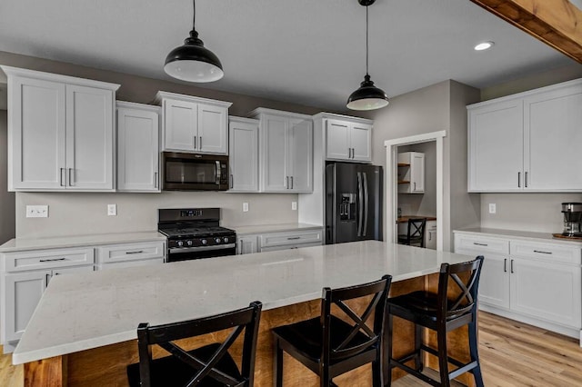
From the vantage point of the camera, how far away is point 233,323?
1047mm

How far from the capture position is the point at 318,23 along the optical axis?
2635mm

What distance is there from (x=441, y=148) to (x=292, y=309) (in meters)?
3.01

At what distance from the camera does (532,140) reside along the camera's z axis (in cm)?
346

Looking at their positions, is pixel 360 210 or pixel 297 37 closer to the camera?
pixel 297 37

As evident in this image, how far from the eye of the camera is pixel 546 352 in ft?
8.91

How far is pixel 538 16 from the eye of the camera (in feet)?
6.42

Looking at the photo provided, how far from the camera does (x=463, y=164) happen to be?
13.1 feet

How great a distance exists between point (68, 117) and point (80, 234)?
1161 mm

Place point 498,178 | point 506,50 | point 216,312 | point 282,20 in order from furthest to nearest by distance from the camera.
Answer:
point 498,178 → point 506,50 → point 282,20 → point 216,312

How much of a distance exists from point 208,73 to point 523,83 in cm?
364

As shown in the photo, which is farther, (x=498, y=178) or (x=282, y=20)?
(x=498, y=178)

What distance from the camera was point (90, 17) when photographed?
253 centimetres

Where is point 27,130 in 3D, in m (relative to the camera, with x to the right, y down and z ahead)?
(-2.28, -0.55, 2.89)

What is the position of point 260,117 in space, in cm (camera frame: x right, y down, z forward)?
(-38, -94, 415)

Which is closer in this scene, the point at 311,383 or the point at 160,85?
the point at 311,383

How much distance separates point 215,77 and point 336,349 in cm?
168

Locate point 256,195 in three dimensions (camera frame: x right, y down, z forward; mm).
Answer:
(-456, 30, 4457)

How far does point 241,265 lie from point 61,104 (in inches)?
94.5

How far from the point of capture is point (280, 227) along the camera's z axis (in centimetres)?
418

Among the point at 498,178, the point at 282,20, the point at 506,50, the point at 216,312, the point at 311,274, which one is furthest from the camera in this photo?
the point at 498,178

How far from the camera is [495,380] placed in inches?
91.0

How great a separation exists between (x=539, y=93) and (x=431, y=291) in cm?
252
